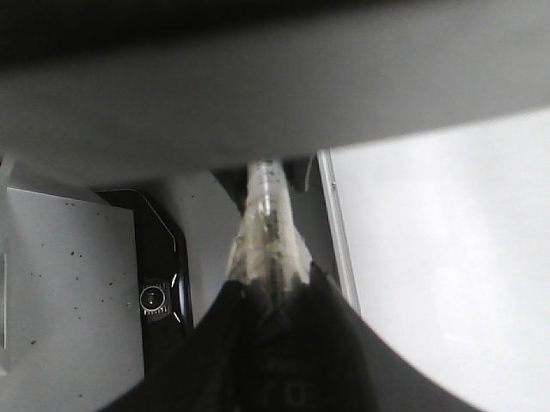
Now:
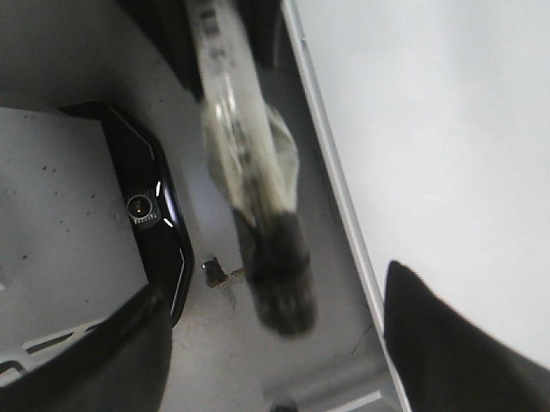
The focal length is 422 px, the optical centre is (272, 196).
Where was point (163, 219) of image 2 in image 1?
[173, 312]
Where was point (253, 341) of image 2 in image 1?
out of view
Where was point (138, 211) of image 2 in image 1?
[150, 303]
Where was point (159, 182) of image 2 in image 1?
[176, 274]
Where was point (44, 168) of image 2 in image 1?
[72, 254]
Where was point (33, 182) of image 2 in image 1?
[58, 266]
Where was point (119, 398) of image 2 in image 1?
on the gripper
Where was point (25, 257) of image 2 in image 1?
[33, 342]
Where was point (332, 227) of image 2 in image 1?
hidden
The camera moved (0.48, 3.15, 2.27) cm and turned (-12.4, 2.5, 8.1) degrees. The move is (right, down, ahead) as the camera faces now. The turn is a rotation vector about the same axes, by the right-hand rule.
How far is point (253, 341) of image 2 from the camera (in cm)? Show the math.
Same point in image 1: out of view, so can't triangulate
Estimated depth ≈ 106.4 cm
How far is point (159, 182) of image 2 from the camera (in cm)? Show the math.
Same point in image 1: (176, 274)
Lens distortion: small
With the camera's turn undone = (176, 274) rotated by (12.4, -2.5, -8.1) degrees = (164, 196)
Parallax in y = 196 − 182 = 14 px
Pixels from centre = 196 − 196 = 0 px
Depth = (focal length × move down − pixels from centre × move ahead) ÷ parallax = (422 × 3.15 − 0 × 2.27) ÷ 14 = (1329.3 − 0) ÷ 14 = 1329.3 ÷ 14 = 95.0 cm
